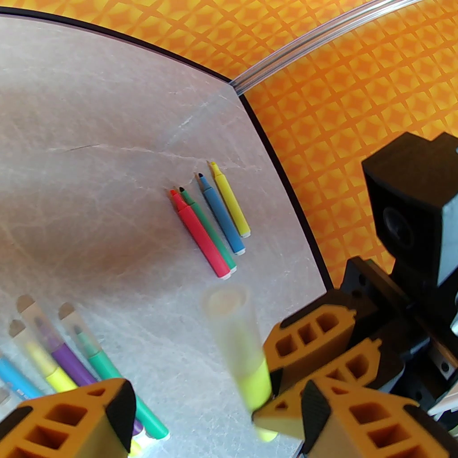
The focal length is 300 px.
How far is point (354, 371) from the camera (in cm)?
11.7
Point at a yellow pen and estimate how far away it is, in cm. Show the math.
Location: (219, 177)
Opposite edges: (212, 161), (247, 236)
Size in the image = sqrt((247 - 212)^2 + (236 - 161)^2) = 83 px
True size: about 12.2 cm
Distance = focal length * true size / size in the image = 300 * 12.2 / 83 = 44.1 cm
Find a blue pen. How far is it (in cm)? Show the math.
Location: (214, 199)
Opposite edges: (199, 173), (242, 253)
Size in the image = sqrt((242 - 199)^2 + (253 - 173)^2) = 91 px
True size: about 12.4 cm
Distance = focal length * true size / size in the image = 300 * 12.4 / 91 = 40.9 cm
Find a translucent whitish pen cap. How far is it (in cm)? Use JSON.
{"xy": [74, 325], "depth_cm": 20.8}
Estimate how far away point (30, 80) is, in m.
0.240
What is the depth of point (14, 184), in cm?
20.4
